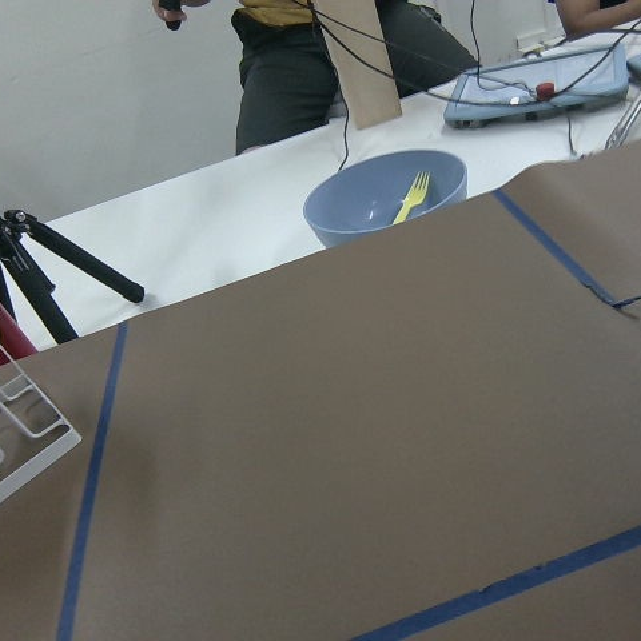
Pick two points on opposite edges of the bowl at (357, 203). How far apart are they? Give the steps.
True span ≈ 19.2 cm
Edge pixels: (305, 219), (463, 163)
Span in the image = √((463 − 305)² + (219 − 163)²) = 168 px
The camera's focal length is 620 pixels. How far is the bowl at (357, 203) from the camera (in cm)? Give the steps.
Distance from the camera = focal length × true span / span in the image = 620 × 19.2 / 168 = 70.9 cm
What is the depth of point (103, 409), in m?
0.515
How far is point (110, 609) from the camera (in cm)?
36.2
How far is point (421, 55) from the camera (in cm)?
127.9
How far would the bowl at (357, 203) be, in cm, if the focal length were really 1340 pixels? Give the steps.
Distance from the camera = focal length × true span / span in the image = 1340 × 19.2 / 168 = 153.1 cm
